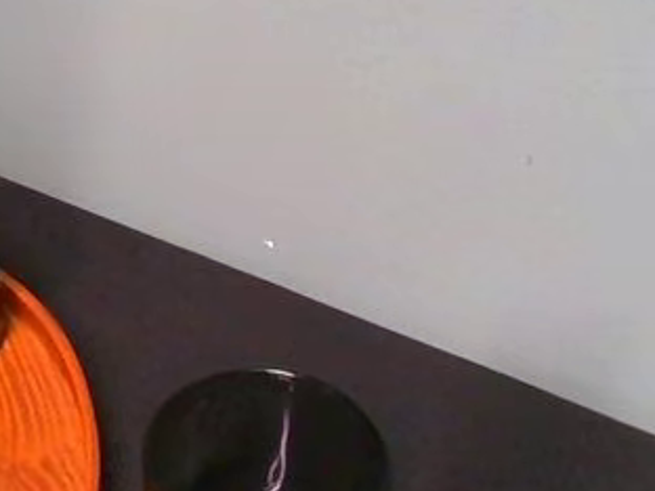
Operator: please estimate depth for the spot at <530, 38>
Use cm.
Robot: Depth: 29.7 cm.
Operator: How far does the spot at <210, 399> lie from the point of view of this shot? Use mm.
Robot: About 242 mm from the camera.
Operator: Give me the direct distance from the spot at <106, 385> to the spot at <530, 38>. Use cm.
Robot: That's roughly 20.3 cm.
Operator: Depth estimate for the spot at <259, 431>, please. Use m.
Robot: About 0.257 m from the camera.
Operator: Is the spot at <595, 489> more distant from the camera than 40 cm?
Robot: No
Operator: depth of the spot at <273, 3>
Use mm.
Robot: Roughly 335 mm from the viewpoint.
